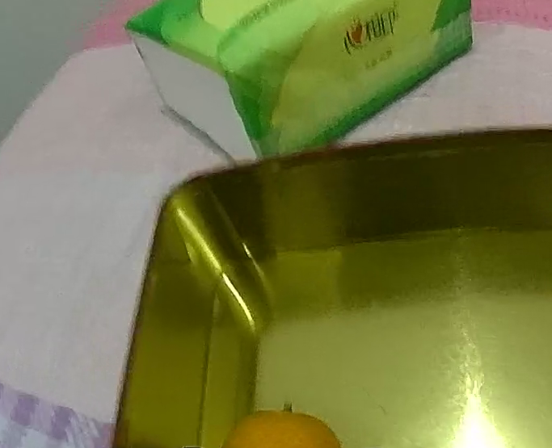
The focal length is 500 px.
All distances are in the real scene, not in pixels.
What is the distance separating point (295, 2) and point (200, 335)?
12.7 centimetres

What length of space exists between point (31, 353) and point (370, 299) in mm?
144

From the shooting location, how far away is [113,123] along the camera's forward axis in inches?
10.90

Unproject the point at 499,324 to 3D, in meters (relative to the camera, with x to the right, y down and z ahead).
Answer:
(0.070, 0.029, 0.143)

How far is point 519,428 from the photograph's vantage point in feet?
0.400

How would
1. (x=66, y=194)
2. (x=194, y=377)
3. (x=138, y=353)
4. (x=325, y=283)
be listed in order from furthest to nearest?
(x=66, y=194) > (x=325, y=283) > (x=194, y=377) > (x=138, y=353)

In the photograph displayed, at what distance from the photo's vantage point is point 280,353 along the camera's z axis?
15.8 centimetres

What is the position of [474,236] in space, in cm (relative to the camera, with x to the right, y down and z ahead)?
(6.8, 0.2, 16.3)

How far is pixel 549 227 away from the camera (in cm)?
15.6

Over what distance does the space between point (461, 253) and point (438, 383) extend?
0.047m

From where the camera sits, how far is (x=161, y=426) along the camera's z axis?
12.2cm

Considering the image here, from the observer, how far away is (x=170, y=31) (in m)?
0.192

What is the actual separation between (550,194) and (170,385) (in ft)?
0.433

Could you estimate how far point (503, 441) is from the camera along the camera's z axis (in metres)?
0.121

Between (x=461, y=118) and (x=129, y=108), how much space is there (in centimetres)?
18.3

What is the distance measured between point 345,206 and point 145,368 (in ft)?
0.258

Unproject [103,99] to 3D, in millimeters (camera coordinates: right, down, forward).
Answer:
(-109, -83, 300)

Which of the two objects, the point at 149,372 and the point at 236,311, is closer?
the point at 149,372

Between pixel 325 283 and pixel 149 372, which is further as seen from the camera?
pixel 325 283

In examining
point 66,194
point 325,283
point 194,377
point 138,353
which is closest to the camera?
point 138,353

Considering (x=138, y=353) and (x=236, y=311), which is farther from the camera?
(x=236, y=311)

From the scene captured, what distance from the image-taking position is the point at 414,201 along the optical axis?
154 millimetres

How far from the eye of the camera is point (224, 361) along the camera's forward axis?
159 millimetres
